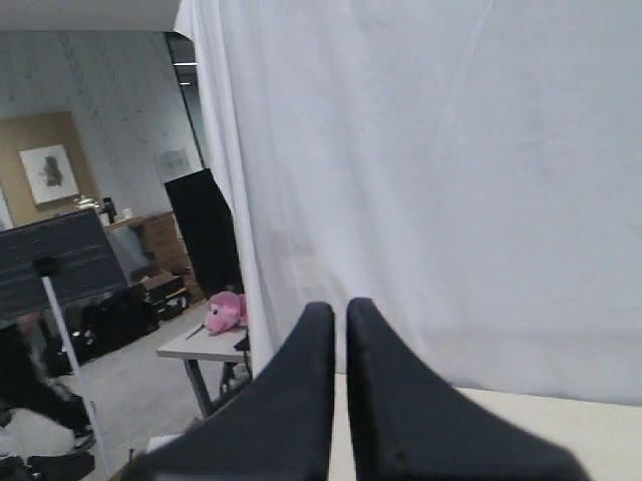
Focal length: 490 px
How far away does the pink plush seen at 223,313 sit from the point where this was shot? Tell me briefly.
Maybe 1754 mm.
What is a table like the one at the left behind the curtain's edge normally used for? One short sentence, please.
It is normally used for putting things on or working at.
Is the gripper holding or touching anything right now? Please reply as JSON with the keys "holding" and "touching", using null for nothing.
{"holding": null, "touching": null}
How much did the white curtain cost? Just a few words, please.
Can't tell from the photo.
